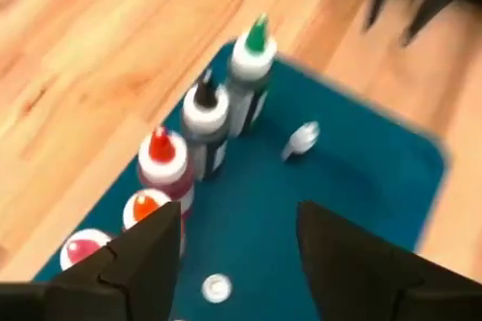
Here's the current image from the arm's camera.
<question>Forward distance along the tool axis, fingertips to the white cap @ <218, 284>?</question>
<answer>about 0.120m</answer>
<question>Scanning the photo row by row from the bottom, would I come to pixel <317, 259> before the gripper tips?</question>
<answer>yes</answer>
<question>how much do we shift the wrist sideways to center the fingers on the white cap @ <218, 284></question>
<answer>left by 0.004m</answer>
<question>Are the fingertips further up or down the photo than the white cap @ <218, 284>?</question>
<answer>up</answer>
